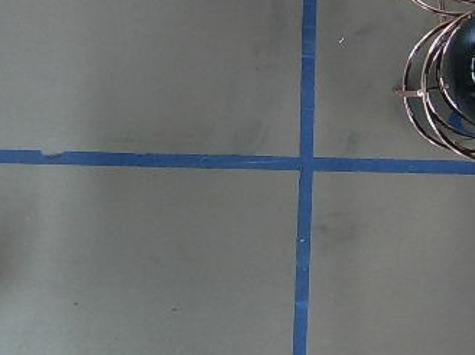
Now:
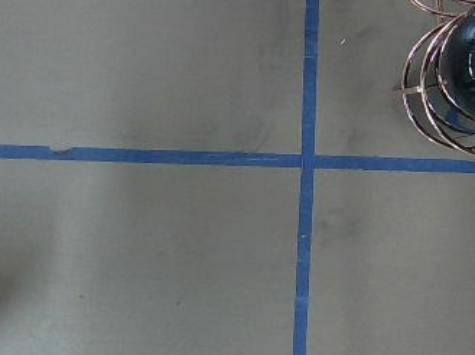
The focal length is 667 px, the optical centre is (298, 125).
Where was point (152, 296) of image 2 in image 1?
[148, 302]
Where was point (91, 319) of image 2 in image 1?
[87, 326]
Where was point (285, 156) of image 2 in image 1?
[282, 159]
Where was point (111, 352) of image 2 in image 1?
out of view
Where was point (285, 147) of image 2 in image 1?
[282, 150]
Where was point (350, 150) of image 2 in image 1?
[349, 152]
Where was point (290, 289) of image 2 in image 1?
[290, 294]
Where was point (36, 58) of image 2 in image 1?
[26, 60]
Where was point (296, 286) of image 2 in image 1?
[295, 291]
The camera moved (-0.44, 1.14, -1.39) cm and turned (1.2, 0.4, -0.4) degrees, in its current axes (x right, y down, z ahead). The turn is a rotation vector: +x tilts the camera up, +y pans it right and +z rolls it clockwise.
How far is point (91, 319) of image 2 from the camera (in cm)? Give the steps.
In image 1: (87, 326)
Lens distortion: small
With the camera's turn undone = (87, 326) rotated by (-1.2, -0.4, 0.4) degrees = (79, 340)
Shift in y = 340 - 319 = 21 px
Pixels from centre = 340 - 125 = 215 px
Depth = (focal length × move down - pixels from centre × move ahead) / shift = (667 × 1.14 - 215 × (-1.39)) / 21 = (760.38 - (-298.85)) / 21 = 1059.23 / 21 = 50.4 cm
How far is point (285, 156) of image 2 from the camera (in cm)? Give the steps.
In image 1: (282, 159)
Lens distortion: small
With the camera's turn undone = (282, 159) rotated by (-1.2, -0.4, 0.4) degrees = (277, 173)
Shift in y = 173 - 156 = 17 px
Pixels from centre = 173 - 125 = 48 px
Depth = (focal length × move down - pixels from centre × move ahead) / shift = (667 × 1.14 - 48 × (-1.39)) / 17 = (760.38 - (-66.72)) / 17 = 827.1 / 17 = 48.7 cm
